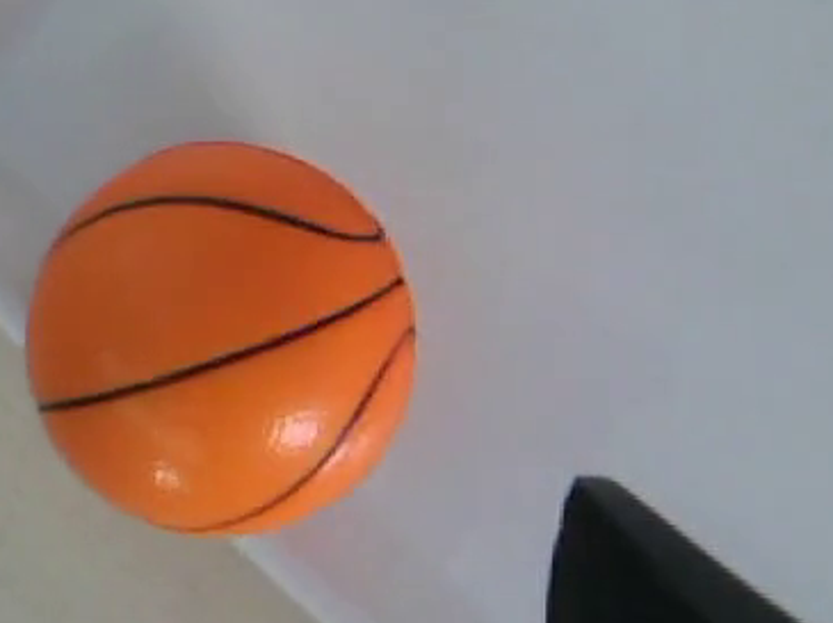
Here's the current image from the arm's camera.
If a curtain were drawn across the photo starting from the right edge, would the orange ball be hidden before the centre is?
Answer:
no
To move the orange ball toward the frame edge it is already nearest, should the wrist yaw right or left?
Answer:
right
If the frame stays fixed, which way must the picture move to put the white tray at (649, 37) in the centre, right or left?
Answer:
left
